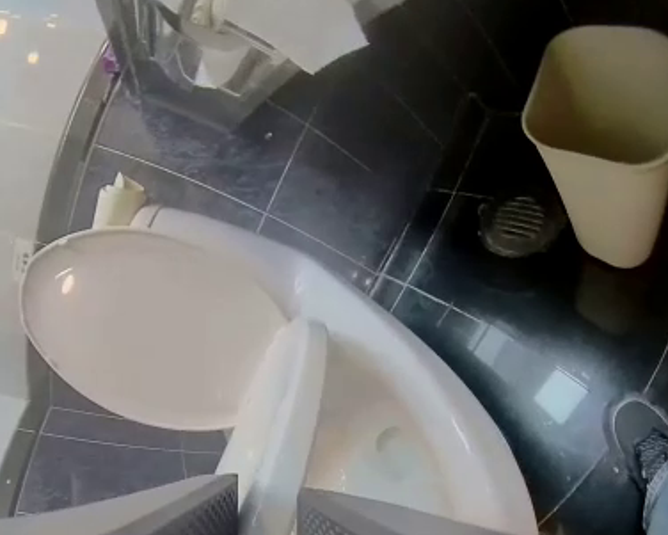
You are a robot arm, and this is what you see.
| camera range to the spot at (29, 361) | 0.374 meters. |
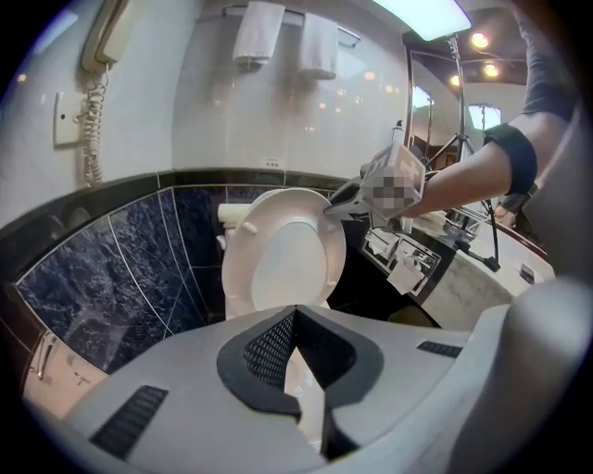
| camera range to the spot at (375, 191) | 0.172 meters. |
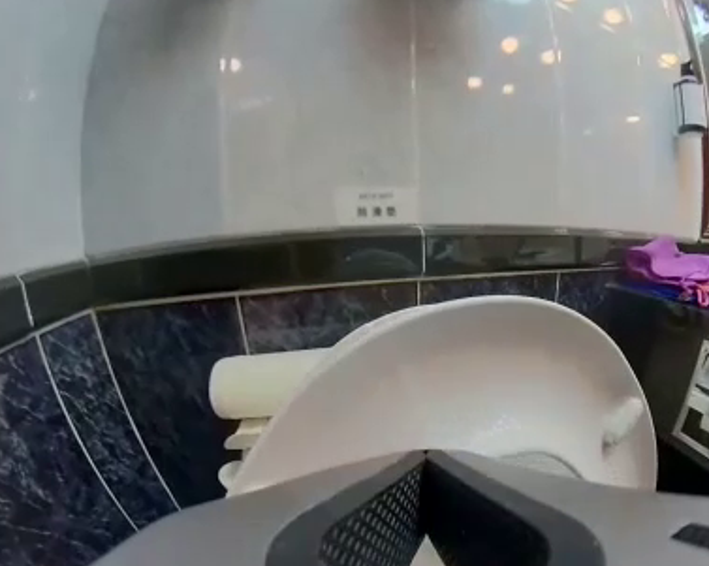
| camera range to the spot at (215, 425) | 0.387 meters. |
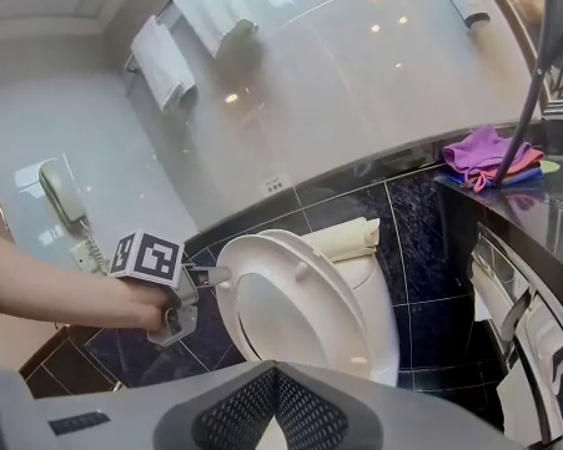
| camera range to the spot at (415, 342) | 0.543 meters. |
